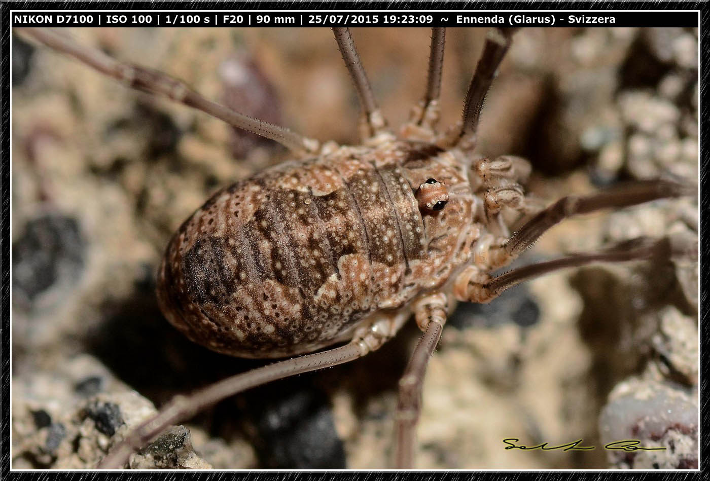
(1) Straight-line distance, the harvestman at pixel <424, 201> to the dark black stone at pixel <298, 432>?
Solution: approx. 6 mm
